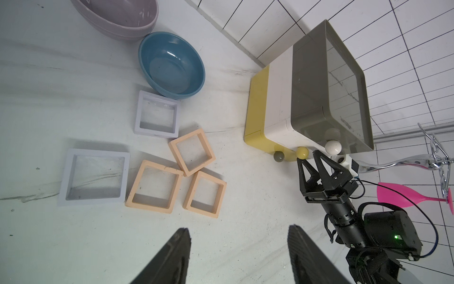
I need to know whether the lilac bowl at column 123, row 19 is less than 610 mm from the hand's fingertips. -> yes
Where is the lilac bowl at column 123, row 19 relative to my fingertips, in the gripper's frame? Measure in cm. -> left: 19.7 cm, then up: 14.4 cm, then forward: 28.4 cm
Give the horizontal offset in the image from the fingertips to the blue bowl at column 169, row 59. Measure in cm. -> left: 13.1 cm
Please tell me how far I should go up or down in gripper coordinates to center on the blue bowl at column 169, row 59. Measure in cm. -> up: 8.3 cm
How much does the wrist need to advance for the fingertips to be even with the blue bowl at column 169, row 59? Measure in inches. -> about 11.7 in
